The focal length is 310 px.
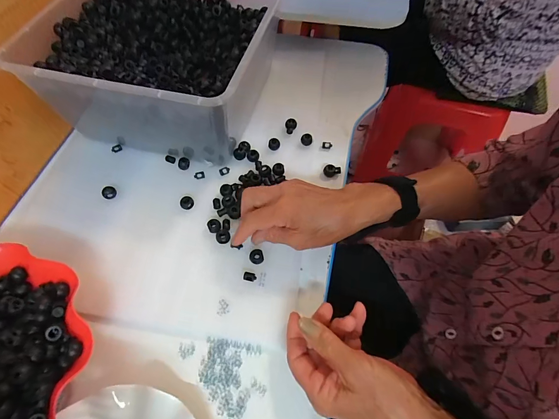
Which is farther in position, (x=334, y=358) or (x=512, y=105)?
(x=512, y=105)

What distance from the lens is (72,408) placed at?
0.946 feet

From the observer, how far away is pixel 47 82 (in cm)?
35.2

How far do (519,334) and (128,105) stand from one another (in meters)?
0.458

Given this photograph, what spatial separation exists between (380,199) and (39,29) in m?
0.481

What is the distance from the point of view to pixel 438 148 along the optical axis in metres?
1.288

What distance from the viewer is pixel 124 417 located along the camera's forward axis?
0.294 meters

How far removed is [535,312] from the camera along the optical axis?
285 mm

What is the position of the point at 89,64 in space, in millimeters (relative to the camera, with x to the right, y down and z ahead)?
(-245, -187, 394)

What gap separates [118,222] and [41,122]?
0.206 metres

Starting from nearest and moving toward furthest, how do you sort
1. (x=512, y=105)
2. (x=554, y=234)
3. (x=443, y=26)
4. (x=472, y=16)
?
1. (x=554, y=234)
2. (x=472, y=16)
3. (x=443, y=26)
4. (x=512, y=105)

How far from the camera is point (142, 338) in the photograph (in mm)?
343

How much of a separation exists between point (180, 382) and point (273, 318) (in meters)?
0.115

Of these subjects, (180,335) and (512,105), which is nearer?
(180,335)

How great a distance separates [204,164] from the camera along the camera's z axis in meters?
0.443

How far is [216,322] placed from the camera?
347 millimetres

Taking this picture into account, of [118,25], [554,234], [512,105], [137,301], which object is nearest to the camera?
[554,234]

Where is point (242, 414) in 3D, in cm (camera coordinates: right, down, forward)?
(-3.7, 20.1, 30.7)

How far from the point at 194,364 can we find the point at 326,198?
0.729 ft

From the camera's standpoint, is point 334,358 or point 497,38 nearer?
point 334,358

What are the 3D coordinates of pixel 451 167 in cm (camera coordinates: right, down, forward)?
(19.3, -4.8, 36.5)

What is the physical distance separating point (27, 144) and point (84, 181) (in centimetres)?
10.4

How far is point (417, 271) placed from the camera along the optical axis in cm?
46.8
